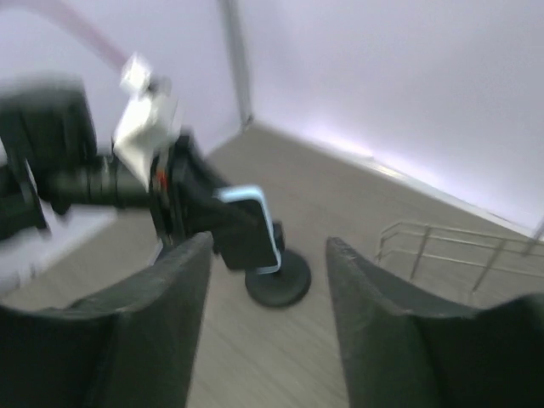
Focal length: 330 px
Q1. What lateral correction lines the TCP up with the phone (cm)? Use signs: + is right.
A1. -2.8

